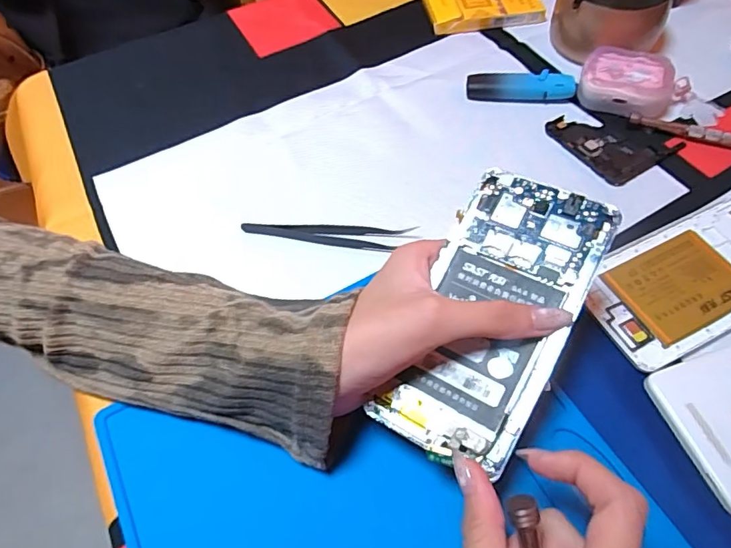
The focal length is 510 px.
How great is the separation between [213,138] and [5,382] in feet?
3.422

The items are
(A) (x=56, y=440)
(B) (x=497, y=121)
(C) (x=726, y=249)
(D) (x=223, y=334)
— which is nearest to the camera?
(D) (x=223, y=334)

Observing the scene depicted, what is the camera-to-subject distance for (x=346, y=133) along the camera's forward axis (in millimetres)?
402

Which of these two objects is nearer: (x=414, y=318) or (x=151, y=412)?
(x=414, y=318)

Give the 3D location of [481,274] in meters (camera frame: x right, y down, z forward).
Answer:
(0.058, 0.000, 0.254)

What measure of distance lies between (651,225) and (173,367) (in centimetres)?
30.6

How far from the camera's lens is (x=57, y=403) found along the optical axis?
111.8 cm

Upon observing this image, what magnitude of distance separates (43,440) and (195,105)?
0.969m

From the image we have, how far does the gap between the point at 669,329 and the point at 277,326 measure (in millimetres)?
221

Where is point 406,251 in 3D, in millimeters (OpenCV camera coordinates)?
(21, -11, 262)

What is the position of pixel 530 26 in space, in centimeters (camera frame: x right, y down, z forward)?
(15.0, -22.5, 46.6)

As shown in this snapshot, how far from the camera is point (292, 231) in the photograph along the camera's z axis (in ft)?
1.128

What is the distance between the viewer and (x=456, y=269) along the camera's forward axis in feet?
0.847

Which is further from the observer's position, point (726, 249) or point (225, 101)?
point (225, 101)

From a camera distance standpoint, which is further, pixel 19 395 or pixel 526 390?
pixel 19 395

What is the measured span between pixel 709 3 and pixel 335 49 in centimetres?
34.9

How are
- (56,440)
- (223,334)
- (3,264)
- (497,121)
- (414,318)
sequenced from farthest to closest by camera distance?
1. (56,440)
2. (497,121)
3. (3,264)
4. (223,334)
5. (414,318)

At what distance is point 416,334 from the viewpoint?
222 millimetres

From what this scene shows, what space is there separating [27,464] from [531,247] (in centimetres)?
118.3

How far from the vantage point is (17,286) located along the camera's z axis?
0.904 feet

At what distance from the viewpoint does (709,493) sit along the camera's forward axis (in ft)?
0.814

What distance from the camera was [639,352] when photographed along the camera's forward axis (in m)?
0.287

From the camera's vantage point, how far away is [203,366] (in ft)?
0.840
